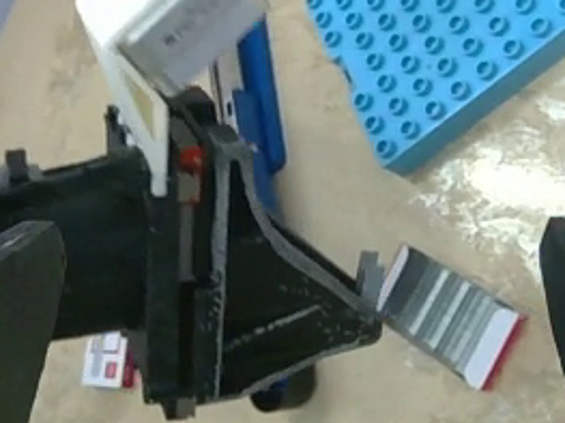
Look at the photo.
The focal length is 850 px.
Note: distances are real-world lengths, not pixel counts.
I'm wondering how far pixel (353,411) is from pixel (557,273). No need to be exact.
30 centimetres
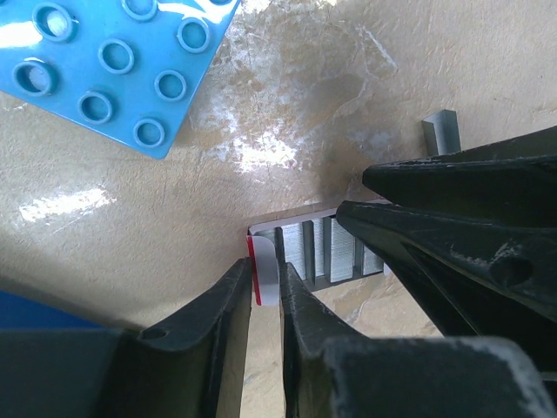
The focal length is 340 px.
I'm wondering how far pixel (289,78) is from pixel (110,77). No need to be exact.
6 centimetres
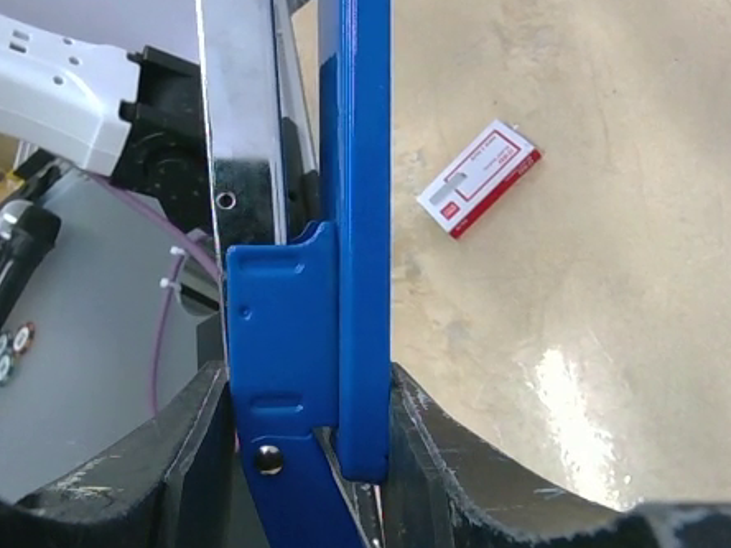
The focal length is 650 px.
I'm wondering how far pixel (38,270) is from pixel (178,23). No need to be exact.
32 centimetres
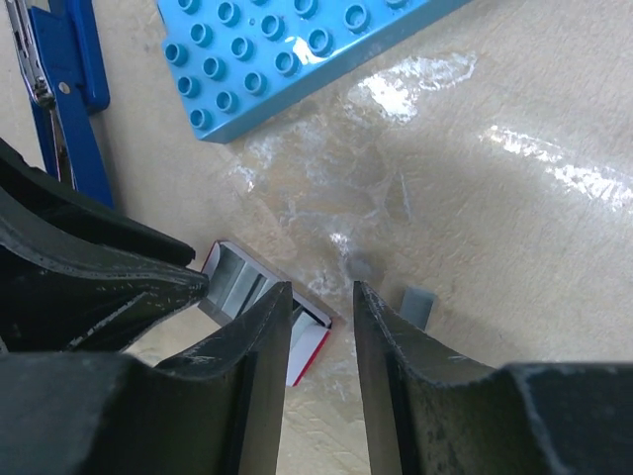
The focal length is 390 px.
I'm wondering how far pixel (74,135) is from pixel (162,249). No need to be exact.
9 centimetres
